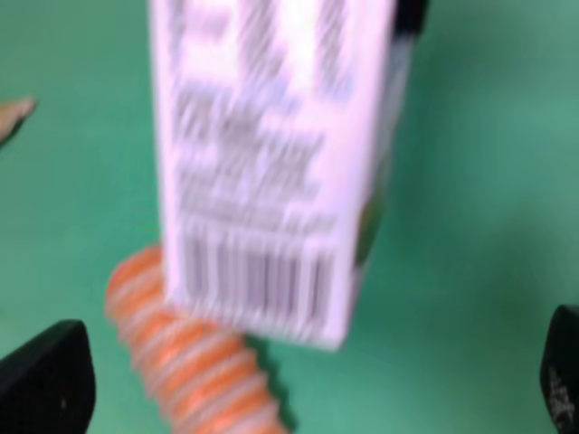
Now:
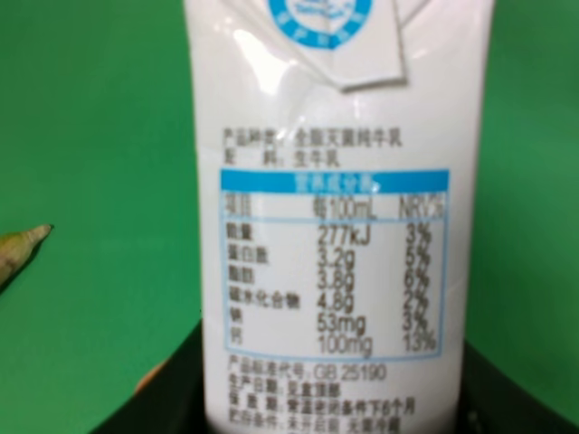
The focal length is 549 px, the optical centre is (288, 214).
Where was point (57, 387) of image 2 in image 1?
[27, 267]
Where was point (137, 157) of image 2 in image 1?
[125, 45]
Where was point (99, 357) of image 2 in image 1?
[73, 242]
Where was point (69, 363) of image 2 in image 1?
[41, 244]
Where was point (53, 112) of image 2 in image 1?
out of view
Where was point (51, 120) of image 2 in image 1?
out of view
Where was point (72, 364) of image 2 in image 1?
[45, 247]
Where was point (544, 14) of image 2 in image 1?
out of view
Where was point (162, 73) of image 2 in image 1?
out of view
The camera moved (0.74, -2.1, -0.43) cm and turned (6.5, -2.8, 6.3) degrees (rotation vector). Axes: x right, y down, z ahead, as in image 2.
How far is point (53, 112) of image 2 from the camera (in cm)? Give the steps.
In image 1: out of view, so can't triangulate
Depth ≈ 47.6 cm
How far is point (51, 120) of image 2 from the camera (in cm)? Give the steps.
In image 1: out of view, so can't triangulate
Depth ≈ 47.2 cm
